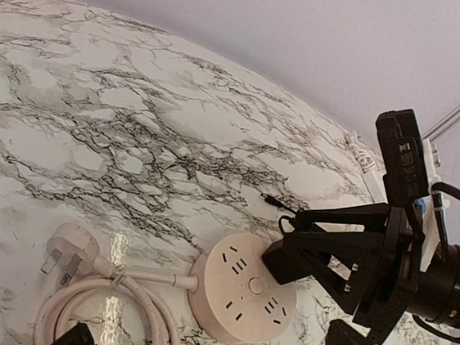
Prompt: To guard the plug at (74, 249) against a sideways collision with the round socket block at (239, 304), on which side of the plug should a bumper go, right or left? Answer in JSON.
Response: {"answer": "right"}

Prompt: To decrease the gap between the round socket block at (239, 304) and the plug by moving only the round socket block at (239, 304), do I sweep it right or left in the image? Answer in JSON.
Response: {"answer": "left"}

